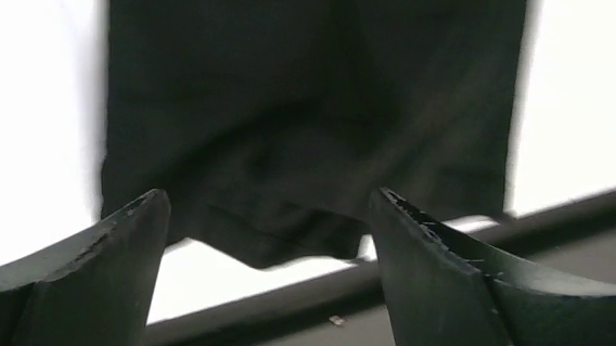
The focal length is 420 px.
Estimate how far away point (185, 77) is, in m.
0.200
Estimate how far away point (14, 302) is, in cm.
6.0
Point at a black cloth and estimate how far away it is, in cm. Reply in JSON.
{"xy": [313, 49], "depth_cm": 20.4}
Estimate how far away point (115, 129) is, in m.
0.205
